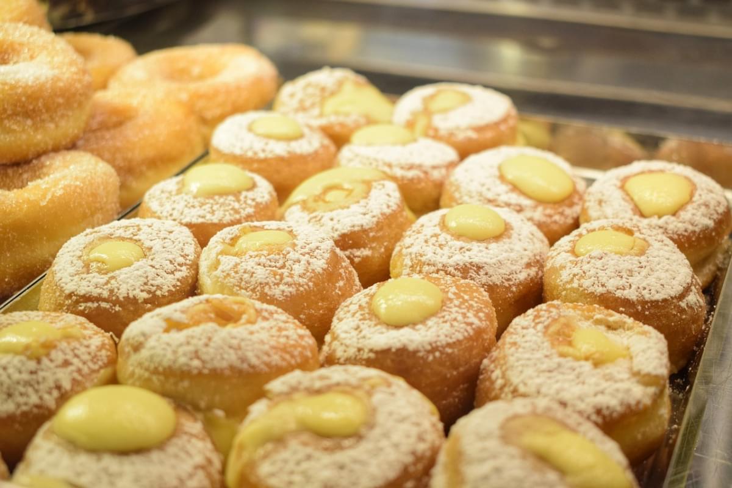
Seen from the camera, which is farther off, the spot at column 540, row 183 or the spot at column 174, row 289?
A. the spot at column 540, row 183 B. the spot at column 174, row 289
A
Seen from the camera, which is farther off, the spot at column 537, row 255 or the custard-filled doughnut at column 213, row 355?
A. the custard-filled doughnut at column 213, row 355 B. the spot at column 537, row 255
B
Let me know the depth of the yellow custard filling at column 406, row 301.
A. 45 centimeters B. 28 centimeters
A
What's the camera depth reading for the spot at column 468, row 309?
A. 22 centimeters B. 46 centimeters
B
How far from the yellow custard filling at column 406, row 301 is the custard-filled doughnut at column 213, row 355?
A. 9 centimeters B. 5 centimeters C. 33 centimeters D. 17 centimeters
A
